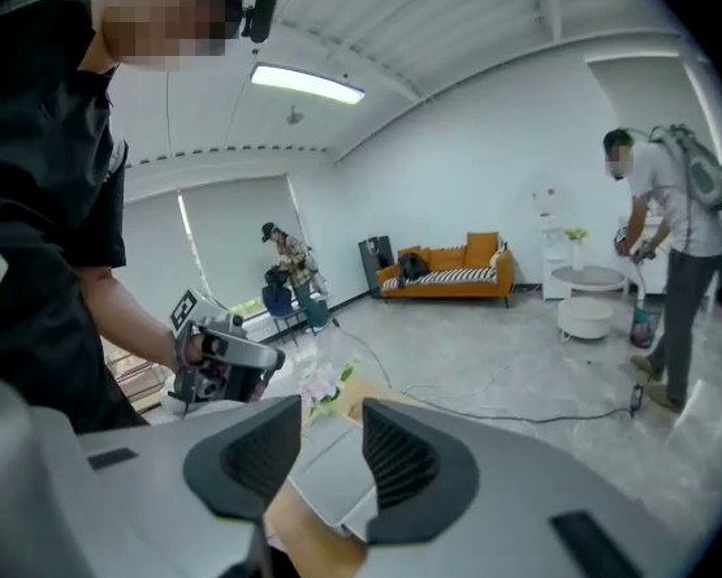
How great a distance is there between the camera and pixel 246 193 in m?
2.61

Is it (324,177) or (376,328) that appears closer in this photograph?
(376,328)

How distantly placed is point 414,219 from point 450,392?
2.58m

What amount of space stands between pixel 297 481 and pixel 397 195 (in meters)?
3.42

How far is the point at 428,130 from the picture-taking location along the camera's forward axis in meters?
2.33

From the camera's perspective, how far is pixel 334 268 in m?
3.54

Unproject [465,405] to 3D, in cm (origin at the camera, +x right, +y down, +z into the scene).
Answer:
(61.5, 64.9, 96.5)

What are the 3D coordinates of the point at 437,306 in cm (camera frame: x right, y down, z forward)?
(100.4, 21.9, 250.5)

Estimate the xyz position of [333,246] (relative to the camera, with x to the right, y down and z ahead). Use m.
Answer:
(-0.493, -0.783, 3.546)

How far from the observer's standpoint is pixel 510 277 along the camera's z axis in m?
2.01

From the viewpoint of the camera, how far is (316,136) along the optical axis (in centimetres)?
270.6

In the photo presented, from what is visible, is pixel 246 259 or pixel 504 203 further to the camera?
pixel 246 259

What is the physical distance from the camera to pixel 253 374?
0.23 meters

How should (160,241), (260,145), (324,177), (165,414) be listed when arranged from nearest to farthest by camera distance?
(165,414), (160,241), (260,145), (324,177)

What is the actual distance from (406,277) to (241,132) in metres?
2.97

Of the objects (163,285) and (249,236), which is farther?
(249,236)

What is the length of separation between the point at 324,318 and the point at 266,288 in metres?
0.93

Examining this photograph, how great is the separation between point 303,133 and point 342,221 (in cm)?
168.6

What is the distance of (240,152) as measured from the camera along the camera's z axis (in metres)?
2.27

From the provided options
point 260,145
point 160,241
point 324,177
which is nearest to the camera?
point 160,241

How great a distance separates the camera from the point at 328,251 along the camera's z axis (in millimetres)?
3475

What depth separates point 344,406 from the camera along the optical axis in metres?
0.55

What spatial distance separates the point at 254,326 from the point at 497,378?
9.168ft
